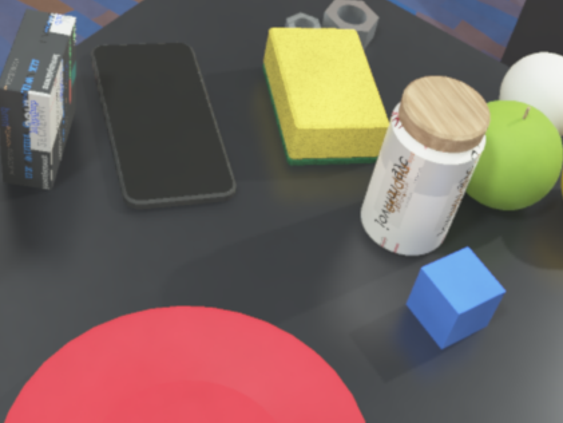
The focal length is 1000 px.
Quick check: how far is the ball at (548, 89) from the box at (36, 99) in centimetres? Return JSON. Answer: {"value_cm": 35.8}
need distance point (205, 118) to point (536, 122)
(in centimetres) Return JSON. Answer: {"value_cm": 23.2}
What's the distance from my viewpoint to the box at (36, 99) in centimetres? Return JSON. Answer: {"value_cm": 60.2}
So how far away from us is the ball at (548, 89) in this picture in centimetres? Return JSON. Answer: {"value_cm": 71.9}
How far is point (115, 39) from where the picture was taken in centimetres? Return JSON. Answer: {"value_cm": 76.6}
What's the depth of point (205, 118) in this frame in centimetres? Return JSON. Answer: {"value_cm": 71.5}
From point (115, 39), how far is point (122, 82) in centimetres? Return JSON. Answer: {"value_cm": 5.6}
